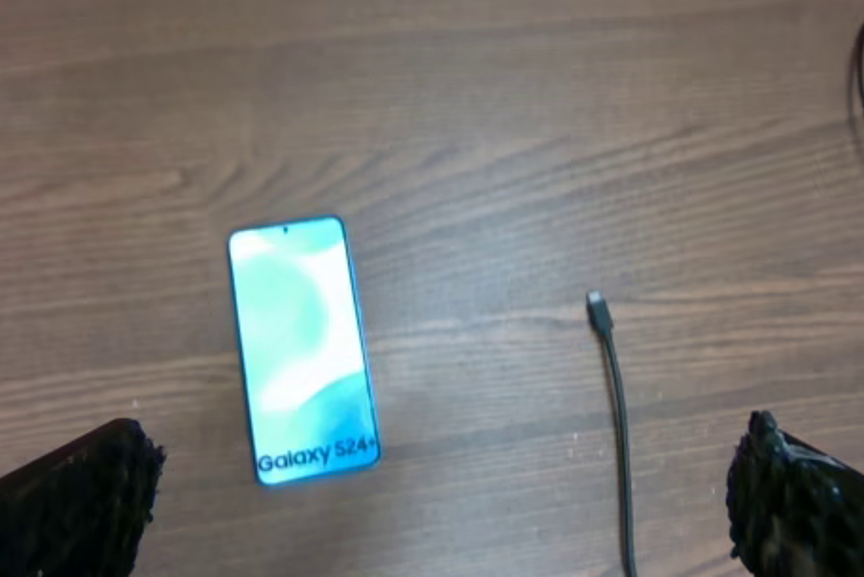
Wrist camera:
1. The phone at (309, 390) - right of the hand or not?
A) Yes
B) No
B
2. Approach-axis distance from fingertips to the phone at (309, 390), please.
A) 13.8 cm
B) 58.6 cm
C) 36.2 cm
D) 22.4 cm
D
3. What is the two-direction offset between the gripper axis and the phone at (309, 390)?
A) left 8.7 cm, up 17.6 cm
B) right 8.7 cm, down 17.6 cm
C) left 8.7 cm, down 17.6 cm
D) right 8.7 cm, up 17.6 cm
C
